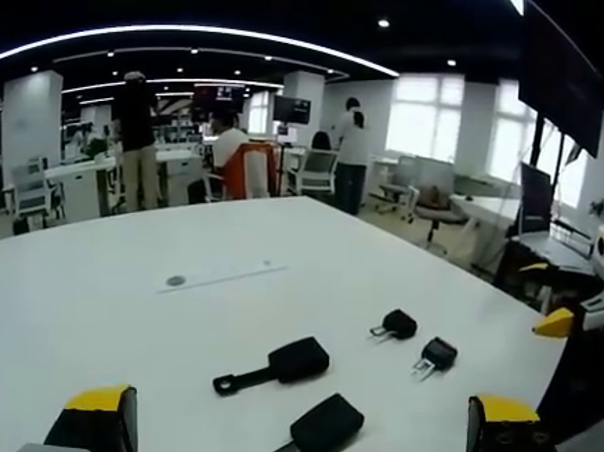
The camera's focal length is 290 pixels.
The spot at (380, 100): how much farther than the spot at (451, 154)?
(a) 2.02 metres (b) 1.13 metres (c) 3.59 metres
(b) 1.13 metres
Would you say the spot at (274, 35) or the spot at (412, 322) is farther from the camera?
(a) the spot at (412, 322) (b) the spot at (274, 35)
(b) the spot at (274, 35)
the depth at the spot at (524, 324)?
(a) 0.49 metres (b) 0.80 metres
(a) 0.49 metres
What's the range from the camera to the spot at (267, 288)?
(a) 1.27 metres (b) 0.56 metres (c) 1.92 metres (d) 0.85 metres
(b) 0.56 metres
